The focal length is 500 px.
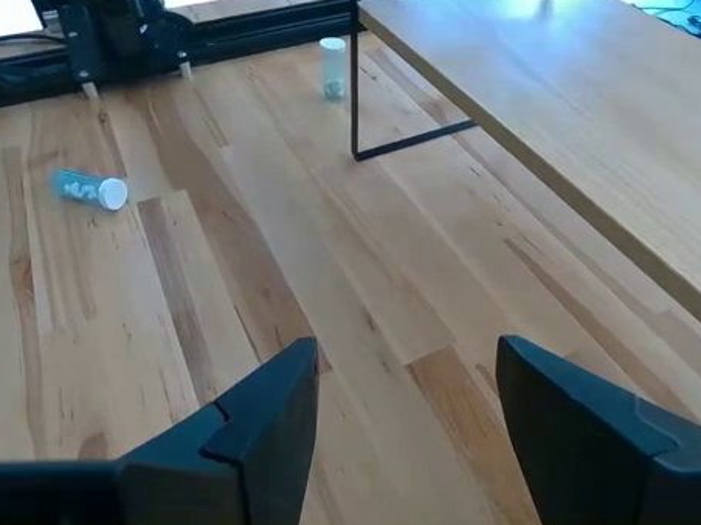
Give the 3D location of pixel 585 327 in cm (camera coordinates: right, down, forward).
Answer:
(17.3, 4.8, 36.2)

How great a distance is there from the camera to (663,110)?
0.288 metres

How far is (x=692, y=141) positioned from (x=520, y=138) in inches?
3.75

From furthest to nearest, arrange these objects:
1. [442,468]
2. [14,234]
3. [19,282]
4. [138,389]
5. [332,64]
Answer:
[332,64], [14,234], [19,282], [138,389], [442,468]

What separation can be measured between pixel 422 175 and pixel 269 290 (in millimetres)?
192

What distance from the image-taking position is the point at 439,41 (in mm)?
346

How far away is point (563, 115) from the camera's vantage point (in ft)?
0.933

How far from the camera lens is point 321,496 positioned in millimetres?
284

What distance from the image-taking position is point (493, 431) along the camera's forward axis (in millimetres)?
310

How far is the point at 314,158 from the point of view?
0.495 metres

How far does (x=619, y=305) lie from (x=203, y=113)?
17.59 inches

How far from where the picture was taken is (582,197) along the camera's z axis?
0.240m

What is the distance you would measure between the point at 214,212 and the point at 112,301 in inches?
4.47

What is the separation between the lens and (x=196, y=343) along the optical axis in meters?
0.354

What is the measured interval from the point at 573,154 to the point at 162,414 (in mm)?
287

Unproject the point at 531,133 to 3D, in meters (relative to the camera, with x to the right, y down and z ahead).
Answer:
(0.099, -0.070, 0.272)

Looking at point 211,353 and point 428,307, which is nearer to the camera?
point 211,353

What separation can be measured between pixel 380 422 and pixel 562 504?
0.246 meters

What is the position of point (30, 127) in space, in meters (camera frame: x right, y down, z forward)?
(-0.332, -0.140, 0.531)

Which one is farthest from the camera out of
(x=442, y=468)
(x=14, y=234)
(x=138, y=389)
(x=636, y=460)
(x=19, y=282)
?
(x=14, y=234)

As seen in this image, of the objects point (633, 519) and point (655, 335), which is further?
point (655, 335)

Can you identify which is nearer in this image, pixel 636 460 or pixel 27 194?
pixel 636 460

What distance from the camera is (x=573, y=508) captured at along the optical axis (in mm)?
74
